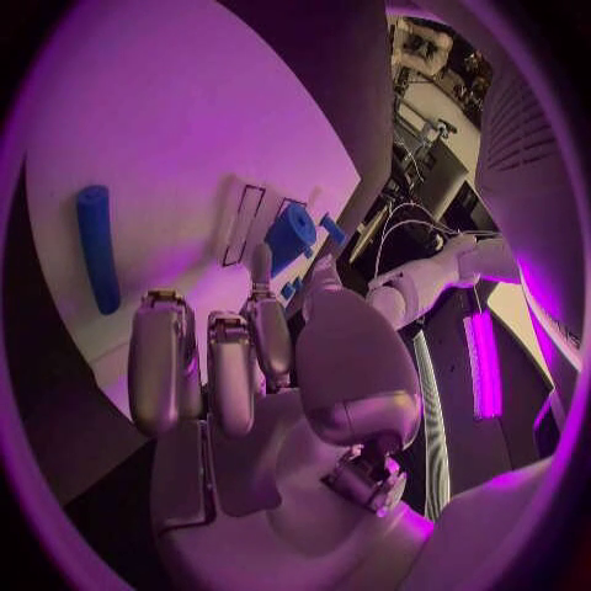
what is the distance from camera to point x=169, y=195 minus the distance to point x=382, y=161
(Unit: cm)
about -27.2 centimeters
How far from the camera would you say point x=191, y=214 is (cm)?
about 8.5 centimeters
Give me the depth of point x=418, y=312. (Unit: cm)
about 32.8 centimeters
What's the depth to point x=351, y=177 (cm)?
about 24.6 centimeters
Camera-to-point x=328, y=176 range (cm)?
about 18.5 centimeters
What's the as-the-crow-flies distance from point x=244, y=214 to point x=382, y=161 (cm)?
about 41.9 centimeters
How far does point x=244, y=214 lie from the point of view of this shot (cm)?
about 10.8 centimeters
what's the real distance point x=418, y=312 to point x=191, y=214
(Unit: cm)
about 44.0 centimeters
